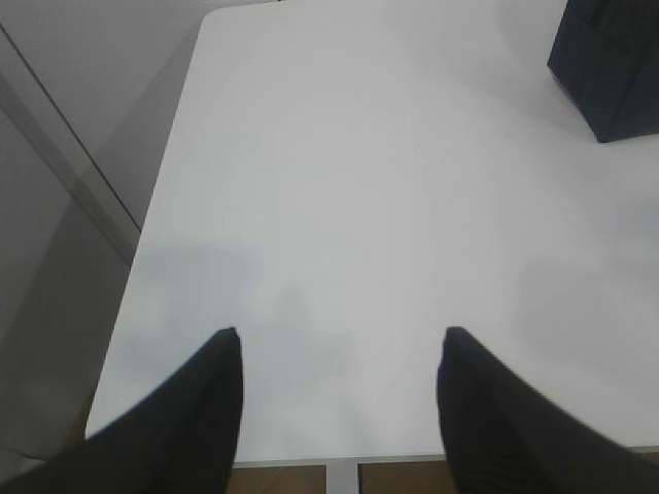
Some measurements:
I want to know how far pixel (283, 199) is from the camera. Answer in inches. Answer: About 18.3 in.
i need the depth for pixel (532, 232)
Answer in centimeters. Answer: The camera is 41.4 cm from pixel (532, 232).
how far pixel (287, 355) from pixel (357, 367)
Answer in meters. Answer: Roughly 0.051 m.
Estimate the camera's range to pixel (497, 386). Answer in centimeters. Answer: I'd estimate 8.9 cm.
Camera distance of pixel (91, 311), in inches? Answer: I'd say 39.4 in.
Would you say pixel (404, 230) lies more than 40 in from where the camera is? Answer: No.
